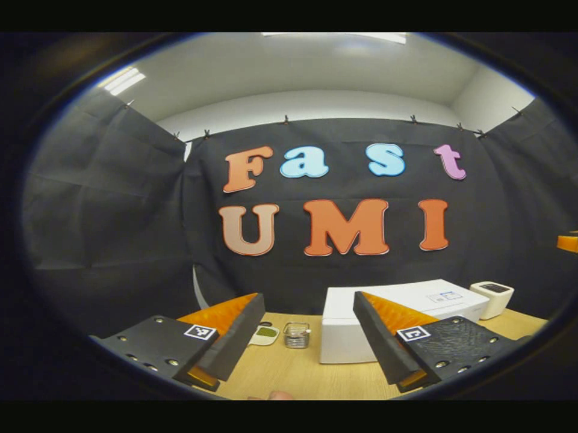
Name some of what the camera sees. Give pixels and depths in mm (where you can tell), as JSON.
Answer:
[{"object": "shallow white dish", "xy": [265, 334], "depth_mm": 625}, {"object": "microwave oven", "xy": [351, 325], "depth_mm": 314}, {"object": "small clear jar", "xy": [297, 334]}, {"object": "counter", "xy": [291, 373]}]

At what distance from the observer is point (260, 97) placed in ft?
4.278

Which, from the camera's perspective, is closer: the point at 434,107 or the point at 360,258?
the point at 360,258

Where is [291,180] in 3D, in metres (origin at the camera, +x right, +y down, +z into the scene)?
(0.009, -0.206, 0.945)

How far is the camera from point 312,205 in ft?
2.802

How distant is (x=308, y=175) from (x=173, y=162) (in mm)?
912

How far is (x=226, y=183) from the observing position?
105.4 cm

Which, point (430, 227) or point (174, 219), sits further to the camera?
point (174, 219)

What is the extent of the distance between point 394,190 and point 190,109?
1927mm

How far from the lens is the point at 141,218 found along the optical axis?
791mm

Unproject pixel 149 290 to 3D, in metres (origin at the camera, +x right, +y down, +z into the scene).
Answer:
(-0.717, 0.414, 0.721)

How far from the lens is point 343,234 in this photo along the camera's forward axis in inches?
30.91

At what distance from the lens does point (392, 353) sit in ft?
0.194

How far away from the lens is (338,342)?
0.323 meters

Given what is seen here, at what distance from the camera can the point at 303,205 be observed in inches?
34.35

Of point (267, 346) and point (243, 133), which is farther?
point (243, 133)

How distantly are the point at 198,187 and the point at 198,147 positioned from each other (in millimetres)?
377

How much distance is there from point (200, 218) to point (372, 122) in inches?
48.14
